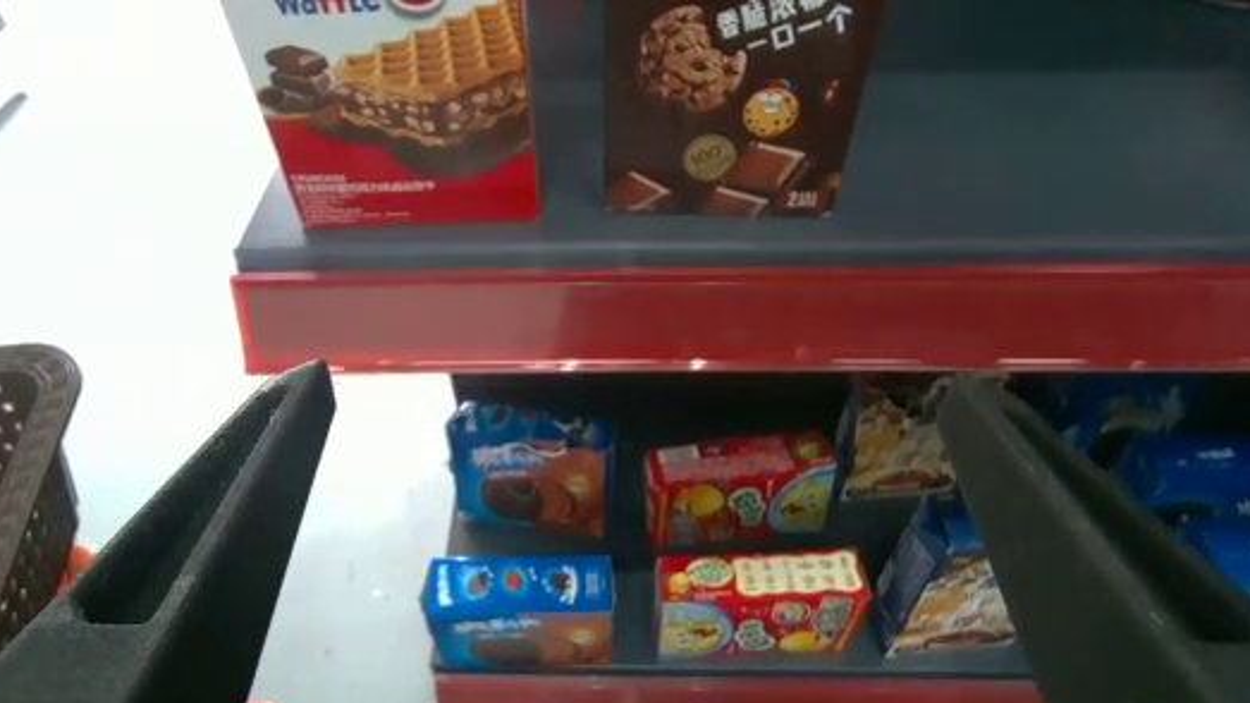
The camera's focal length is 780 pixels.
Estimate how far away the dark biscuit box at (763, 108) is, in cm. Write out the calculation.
Physical size ≈ 8.1 cm
Opposite edges: (608, 108), (856, 108)
Size in the image = 856 - 608 = 248 px
Distance from the camera = focal length · physical size / size in the image = 780 · 8.1 / 248 = 25.5 cm
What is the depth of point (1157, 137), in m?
0.323
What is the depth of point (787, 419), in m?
0.636
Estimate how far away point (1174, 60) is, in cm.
36.5
